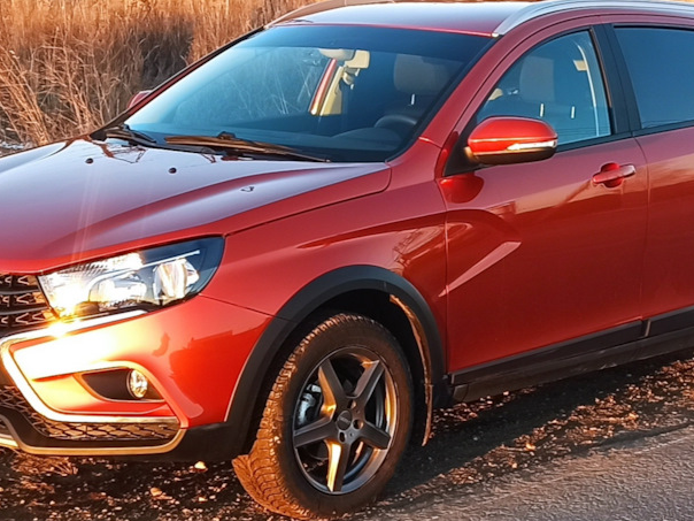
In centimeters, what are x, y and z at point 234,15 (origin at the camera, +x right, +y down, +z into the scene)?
(-114, -249, 1325)

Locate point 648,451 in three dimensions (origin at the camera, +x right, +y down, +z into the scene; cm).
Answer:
(116, 74, 500)

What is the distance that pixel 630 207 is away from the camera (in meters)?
5.08

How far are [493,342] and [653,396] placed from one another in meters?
1.37

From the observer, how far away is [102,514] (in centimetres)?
432

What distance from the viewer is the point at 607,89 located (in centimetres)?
521

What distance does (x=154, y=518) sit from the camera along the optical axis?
4.29 meters

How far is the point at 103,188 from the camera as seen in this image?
14.4 ft

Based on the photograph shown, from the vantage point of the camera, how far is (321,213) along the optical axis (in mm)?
4179

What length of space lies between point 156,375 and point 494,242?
1393 mm

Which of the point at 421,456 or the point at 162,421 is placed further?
the point at 421,456

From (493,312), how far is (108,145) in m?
1.65

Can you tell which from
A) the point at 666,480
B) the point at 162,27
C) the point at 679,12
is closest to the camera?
the point at 666,480

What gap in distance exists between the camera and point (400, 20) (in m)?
5.34

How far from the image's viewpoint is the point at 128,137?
5.22 metres

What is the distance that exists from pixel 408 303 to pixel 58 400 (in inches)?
47.0

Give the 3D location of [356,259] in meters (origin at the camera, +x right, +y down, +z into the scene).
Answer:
(0.03, 0.00, 4.21)

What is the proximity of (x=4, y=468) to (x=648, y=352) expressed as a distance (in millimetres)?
2608

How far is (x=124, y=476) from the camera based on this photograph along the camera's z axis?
4653 mm

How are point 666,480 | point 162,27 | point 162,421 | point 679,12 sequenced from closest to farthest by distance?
point 162,421, point 666,480, point 679,12, point 162,27

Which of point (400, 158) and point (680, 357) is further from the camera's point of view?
point (680, 357)

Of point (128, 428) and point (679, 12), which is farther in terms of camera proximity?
point (679, 12)

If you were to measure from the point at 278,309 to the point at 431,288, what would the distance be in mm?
674
